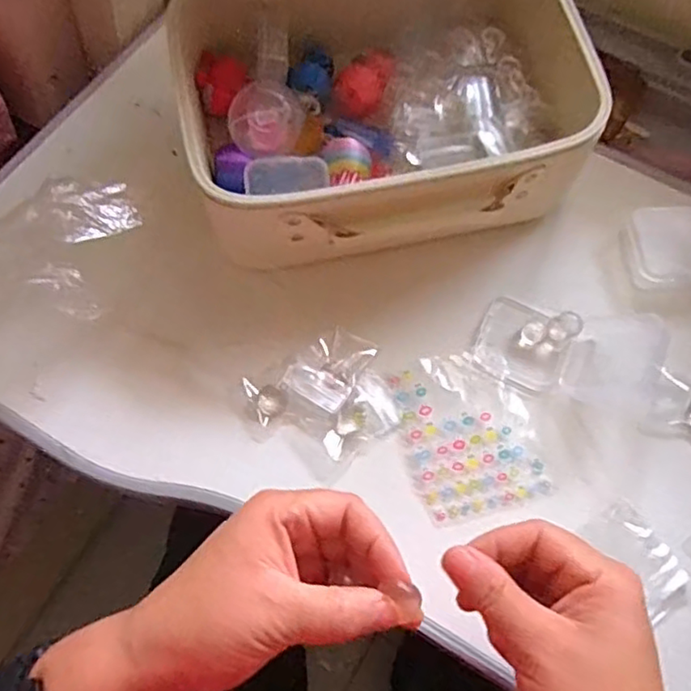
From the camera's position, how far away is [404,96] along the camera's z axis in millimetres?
445

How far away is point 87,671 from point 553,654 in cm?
18.9

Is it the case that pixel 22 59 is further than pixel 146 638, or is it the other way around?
pixel 22 59

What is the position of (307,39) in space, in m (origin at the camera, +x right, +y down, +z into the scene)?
(-0.028, -0.222, 0.452)

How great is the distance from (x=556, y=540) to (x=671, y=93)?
1.286ft

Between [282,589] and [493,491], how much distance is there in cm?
15.6

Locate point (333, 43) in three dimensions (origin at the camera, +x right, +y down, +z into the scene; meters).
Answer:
(-0.009, -0.222, 0.458)

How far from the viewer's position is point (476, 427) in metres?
0.378

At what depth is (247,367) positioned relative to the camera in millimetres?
390

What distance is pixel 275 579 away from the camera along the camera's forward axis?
0.261m

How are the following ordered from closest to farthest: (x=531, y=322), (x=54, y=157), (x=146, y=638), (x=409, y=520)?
(x=146, y=638) < (x=409, y=520) < (x=531, y=322) < (x=54, y=157)

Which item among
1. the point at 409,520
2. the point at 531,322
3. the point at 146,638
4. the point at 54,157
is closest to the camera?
the point at 146,638

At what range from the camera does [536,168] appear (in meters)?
0.374

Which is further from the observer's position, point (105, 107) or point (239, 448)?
point (105, 107)

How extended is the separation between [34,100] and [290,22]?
0.765 feet

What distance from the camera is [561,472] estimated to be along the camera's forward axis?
373 millimetres

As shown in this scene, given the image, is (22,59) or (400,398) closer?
(400,398)

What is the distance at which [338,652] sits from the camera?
1.895ft

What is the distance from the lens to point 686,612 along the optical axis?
34.4cm

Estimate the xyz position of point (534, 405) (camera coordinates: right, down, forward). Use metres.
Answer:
(0.117, 0.037, 0.387)

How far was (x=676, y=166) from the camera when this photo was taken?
500 millimetres

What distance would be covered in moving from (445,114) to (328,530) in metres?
0.300

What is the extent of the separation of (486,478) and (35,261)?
11.65 inches
